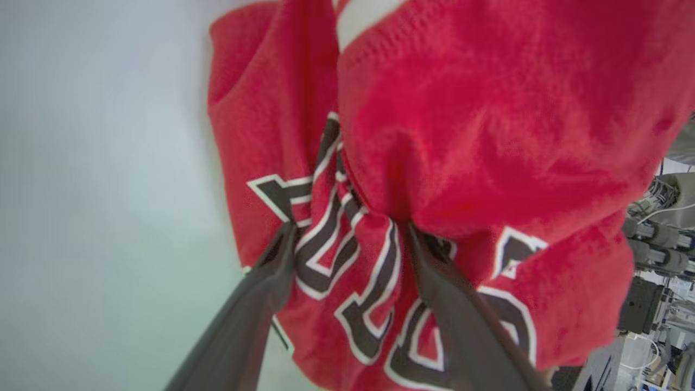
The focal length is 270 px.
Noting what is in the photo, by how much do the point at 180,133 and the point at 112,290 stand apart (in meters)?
0.075

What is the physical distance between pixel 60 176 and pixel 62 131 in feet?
0.056

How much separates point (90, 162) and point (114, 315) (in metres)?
0.067

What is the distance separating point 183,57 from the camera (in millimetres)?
108

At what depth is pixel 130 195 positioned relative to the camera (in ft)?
0.356

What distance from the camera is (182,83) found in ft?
0.362

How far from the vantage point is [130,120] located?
104mm

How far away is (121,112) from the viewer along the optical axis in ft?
0.336

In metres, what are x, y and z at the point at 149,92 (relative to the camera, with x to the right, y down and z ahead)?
(-0.082, -0.048, 0.106)

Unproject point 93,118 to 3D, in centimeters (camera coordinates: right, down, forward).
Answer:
(-10.0, -3.6, 9.9)

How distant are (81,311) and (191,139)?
0.289 ft

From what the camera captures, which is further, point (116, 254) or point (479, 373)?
point (116, 254)

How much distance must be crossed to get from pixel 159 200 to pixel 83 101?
46 millimetres

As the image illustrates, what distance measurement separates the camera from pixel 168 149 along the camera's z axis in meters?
0.112

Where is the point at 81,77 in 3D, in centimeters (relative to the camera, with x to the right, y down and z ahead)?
(-10.2, -5.0, 9.4)

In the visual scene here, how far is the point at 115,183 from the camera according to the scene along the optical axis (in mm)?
106

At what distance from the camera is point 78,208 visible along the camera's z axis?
3.98 inches

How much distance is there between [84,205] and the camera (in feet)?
0.334

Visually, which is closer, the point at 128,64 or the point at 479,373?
the point at 479,373

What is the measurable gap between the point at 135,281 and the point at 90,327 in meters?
0.027
